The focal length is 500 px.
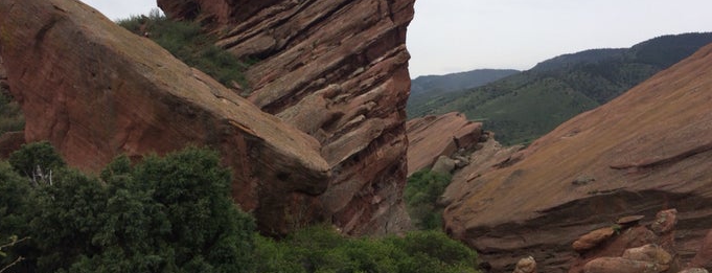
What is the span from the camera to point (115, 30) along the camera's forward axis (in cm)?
1651

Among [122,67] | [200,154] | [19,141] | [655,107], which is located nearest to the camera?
[200,154]

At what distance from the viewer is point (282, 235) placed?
17.1 m

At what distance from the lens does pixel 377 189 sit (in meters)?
24.9

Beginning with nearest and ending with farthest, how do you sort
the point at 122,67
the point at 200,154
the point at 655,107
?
the point at 200,154
the point at 122,67
the point at 655,107

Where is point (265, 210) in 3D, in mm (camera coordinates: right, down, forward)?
(-2978, 2430, 16281)

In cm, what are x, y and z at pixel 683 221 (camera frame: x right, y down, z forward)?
(1260, 326, 1908)

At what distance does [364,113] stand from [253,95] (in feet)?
18.2

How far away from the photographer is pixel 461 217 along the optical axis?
1151 inches

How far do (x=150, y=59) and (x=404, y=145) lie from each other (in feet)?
49.2

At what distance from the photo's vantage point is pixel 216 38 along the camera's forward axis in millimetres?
29373

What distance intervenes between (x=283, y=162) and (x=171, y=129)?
345 cm

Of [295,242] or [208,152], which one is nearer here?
[208,152]

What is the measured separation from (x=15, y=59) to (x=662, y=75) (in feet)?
109

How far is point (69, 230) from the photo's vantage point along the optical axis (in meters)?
10.3

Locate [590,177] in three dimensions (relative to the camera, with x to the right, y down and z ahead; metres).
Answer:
(10.93, 1.90, 23.14)

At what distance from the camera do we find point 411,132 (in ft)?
205

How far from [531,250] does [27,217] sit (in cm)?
2018

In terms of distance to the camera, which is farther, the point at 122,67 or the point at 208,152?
the point at 122,67

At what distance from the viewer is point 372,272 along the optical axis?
671 inches

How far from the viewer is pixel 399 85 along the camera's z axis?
2824 cm

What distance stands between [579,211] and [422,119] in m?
42.7

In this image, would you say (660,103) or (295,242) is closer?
(295,242)
